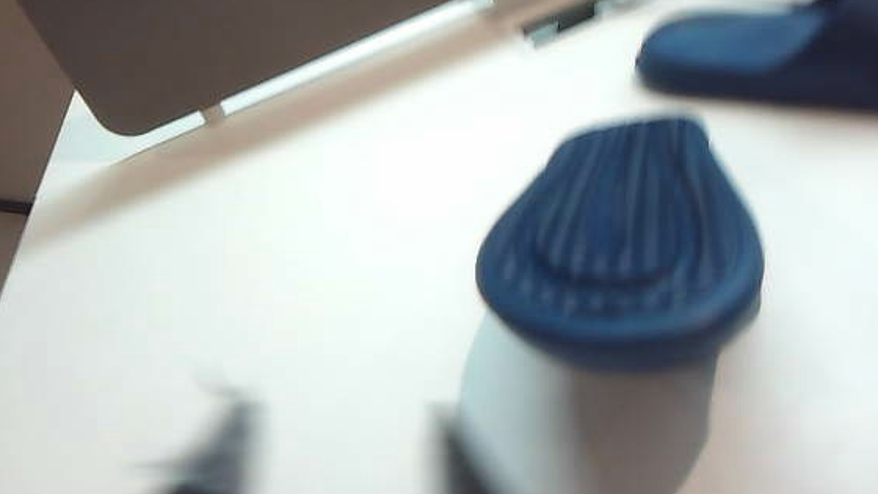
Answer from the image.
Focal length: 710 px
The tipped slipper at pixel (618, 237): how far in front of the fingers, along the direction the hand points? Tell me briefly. 6.5 inches along the approach axis.
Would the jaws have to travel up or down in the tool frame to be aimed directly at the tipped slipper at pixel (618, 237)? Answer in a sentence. It's down in the gripper's frame.
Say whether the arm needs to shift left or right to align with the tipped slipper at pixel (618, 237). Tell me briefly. Right, judging by the image.
